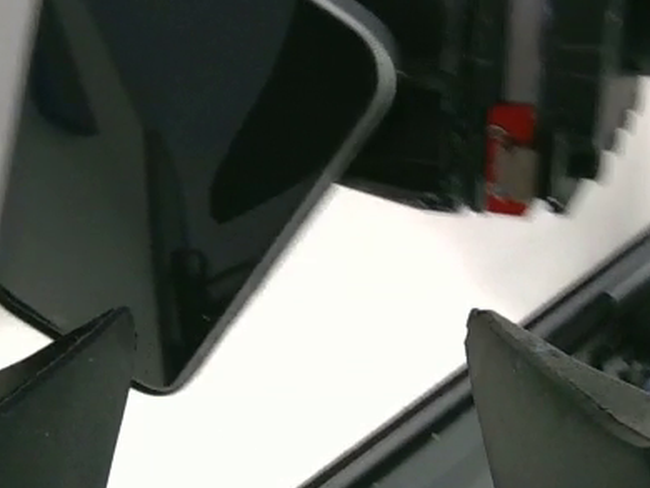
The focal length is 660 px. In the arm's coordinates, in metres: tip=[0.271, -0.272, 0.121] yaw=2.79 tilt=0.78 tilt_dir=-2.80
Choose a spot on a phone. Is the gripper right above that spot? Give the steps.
Phone: pixel (205, 87)
Going straight down, the gripper lands at: (238, 280)
Error right in the picture ≈ -0.007 m
Error up in the picture ≈ 0.050 m
Picture right, in the arm's axes = (cos(yaw), sin(yaw)) = (cos(2.79), sin(2.79)) = (-0.939, 0.344)
Picture up, in the arm's axes = (-sin(yaw), cos(yaw)) = (-0.344, -0.939)
Move = error right × picture right + error up × picture up = -0.007 × (-0.939, 0.344) + 0.050 × (-0.344, -0.939) = (-0.011, -0.049) m
New position = tip + move = (0.271, -0.272) + (-0.011, -0.049) = (0.260, -0.321) m
Distance to move = √((-0.011)² + (-0.049)²) = 0.050 m
Lined up (within 0.02 m)? 0.050 ≥ 0.02, so no
